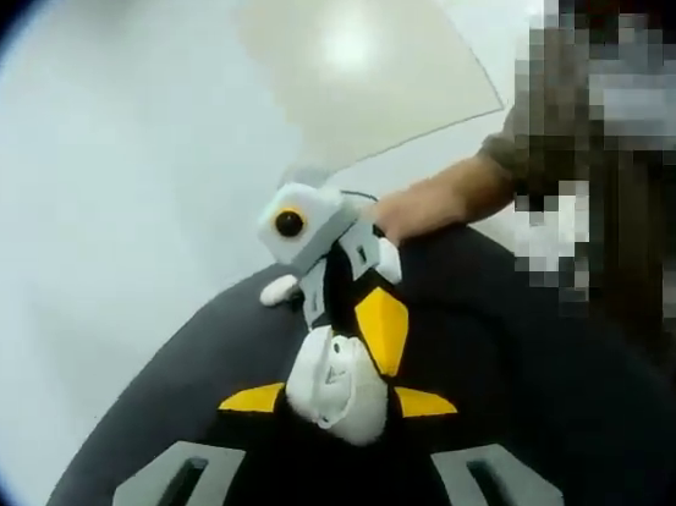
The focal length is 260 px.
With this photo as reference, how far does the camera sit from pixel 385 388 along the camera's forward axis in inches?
3.96

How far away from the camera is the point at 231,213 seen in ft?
2.498

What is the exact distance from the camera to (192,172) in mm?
719

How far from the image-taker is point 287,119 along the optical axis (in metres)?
0.671

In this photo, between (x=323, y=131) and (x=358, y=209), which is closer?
(x=358, y=209)

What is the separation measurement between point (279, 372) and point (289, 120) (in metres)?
0.685

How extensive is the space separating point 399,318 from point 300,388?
66 millimetres

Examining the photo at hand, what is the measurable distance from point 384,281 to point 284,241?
0.309ft

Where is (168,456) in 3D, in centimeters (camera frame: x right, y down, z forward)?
(-4.8, 5.5, 4.3)

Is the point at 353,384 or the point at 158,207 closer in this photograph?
the point at 353,384

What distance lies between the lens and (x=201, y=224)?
2.538 ft

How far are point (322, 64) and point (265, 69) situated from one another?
6.67 inches

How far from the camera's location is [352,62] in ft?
1.993

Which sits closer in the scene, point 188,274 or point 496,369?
point 496,369

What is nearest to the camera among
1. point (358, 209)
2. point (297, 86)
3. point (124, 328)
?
point (358, 209)

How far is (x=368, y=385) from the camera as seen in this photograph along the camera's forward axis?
0.096 metres

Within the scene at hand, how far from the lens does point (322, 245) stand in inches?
8.43

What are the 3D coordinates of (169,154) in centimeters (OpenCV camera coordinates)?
(-56.9, -34.3, 69.6)

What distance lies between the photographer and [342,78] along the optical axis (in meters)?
0.627

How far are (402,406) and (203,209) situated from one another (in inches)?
33.23

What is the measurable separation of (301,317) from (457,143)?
67.4cm

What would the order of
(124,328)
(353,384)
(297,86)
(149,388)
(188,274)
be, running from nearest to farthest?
(353,384)
(149,388)
(124,328)
(297,86)
(188,274)

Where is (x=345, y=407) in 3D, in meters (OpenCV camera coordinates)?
(0.003, 0.060, 0.088)
